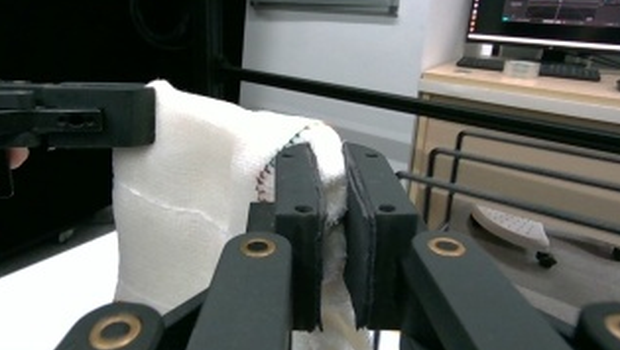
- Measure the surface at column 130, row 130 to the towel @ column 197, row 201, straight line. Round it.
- 0.04 metres.
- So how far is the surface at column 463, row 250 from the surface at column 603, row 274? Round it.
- 1.97 metres.
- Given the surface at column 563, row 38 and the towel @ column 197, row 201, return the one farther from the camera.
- The surface at column 563, row 38.
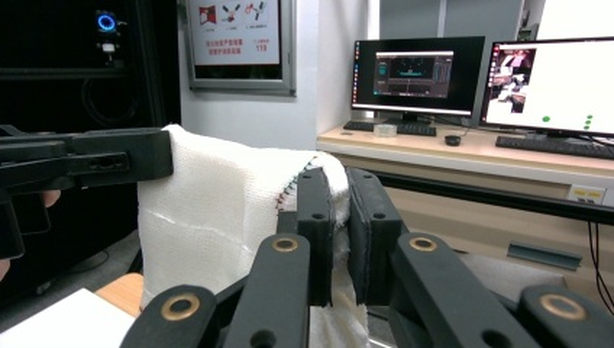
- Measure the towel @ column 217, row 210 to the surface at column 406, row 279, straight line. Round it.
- 0.11 metres.
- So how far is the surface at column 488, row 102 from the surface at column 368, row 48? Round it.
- 0.63 metres.
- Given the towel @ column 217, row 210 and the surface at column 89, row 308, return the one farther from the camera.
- The surface at column 89, row 308.
